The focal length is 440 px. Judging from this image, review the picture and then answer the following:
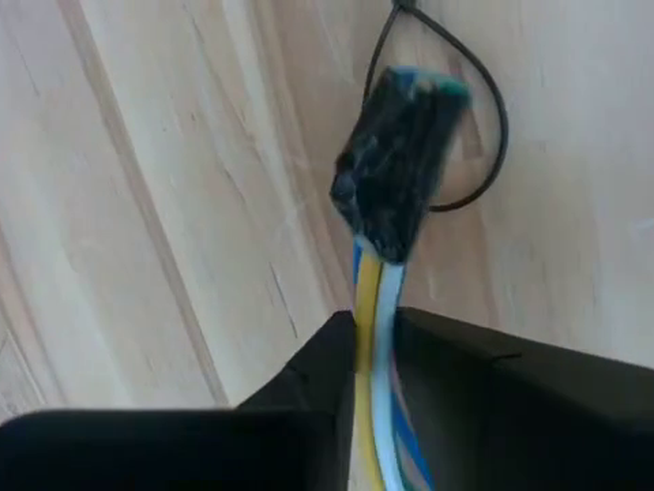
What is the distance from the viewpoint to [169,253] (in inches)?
6.02

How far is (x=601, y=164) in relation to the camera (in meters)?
0.11

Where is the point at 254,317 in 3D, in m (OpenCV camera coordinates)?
(-0.025, 0.025, 0.153)

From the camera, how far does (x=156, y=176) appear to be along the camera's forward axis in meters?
0.14

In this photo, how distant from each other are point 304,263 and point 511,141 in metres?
0.07

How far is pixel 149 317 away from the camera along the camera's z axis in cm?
16.4

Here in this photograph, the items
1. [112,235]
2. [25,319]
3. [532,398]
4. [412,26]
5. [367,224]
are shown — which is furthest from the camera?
[25,319]

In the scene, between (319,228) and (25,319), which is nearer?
(319,228)

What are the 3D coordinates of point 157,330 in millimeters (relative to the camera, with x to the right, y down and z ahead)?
(-64, 32, 165)

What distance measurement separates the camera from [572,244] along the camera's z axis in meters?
0.12

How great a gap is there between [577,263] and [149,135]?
0.443ft

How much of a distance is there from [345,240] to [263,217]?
1.07 inches

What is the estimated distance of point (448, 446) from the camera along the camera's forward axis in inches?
2.85

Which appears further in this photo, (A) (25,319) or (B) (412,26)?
(A) (25,319)

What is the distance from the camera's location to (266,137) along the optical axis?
13.3 centimetres

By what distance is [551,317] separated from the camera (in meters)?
0.13

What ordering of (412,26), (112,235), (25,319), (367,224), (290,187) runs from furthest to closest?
(25,319) > (112,235) > (290,187) > (412,26) > (367,224)

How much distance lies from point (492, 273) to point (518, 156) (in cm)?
3.4

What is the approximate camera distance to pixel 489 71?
4.48 inches

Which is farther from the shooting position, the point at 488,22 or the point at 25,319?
the point at 25,319

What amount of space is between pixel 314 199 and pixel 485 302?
61 millimetres

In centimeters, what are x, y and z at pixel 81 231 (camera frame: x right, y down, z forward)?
(-8.9, -0.5, 15.9)
